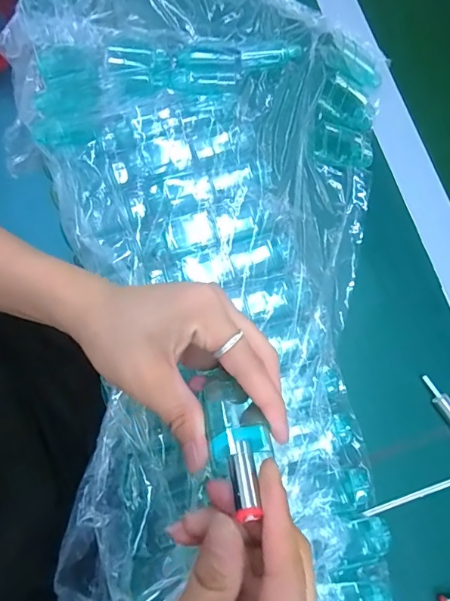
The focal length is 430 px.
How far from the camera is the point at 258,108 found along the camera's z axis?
40.3cm

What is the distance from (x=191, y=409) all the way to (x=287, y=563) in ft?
0.274

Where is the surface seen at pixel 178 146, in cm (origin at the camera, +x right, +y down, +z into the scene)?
(-4.3, -14.5, 39.6)

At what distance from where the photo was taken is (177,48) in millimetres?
418

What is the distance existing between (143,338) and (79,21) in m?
0.341

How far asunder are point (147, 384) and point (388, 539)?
258mm

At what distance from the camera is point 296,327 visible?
1.202ft

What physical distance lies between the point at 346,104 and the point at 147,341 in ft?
1.041

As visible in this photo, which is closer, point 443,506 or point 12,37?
point 443,506

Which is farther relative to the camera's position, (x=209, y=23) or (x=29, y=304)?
(x=209, y=23)

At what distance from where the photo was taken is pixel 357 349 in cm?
38.8

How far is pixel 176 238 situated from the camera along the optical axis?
1.248ft

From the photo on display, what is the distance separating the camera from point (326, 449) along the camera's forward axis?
350mm

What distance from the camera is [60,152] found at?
1.235ft

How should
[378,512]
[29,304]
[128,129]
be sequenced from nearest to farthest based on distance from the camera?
[29,304], [378,512], [128,129]

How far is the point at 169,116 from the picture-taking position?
0.399 meters

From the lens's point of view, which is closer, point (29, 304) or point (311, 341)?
point (29, 304)

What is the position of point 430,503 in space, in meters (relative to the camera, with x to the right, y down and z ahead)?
(0.174, 0.171, 0.364)

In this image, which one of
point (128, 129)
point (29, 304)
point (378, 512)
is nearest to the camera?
point (29, 304)

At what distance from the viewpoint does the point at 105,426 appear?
334mm

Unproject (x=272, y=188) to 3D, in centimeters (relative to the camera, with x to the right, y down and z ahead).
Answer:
(4.3, -10.2, 38.3)

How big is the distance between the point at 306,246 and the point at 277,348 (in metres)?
0.099

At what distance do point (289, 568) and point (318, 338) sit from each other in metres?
0.201
